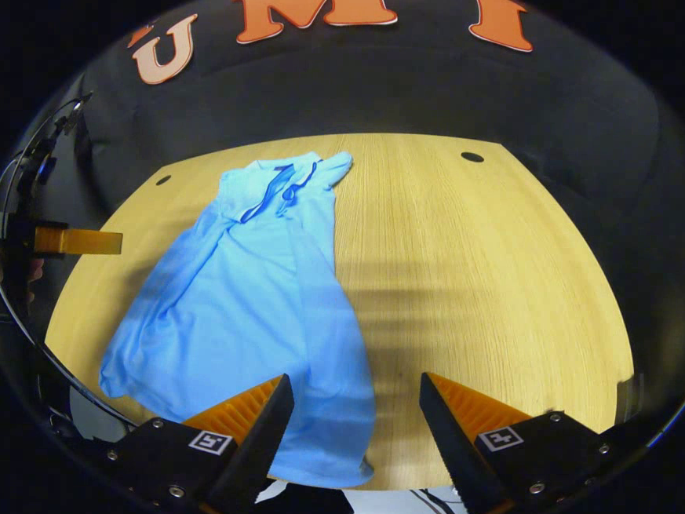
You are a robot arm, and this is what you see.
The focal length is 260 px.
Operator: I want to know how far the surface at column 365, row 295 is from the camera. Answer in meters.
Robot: Close to 0.251 m.
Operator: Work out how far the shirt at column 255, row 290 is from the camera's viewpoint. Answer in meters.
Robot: 0.259 m.
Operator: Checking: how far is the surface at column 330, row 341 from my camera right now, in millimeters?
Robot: Its depth is about 212 mm.
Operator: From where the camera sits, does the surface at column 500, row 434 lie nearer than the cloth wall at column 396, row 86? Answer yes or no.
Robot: yes
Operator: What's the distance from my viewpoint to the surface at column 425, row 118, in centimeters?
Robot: 50.6 cm or so.
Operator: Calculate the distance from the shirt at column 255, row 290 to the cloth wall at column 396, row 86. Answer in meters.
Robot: 0.550 m or so.
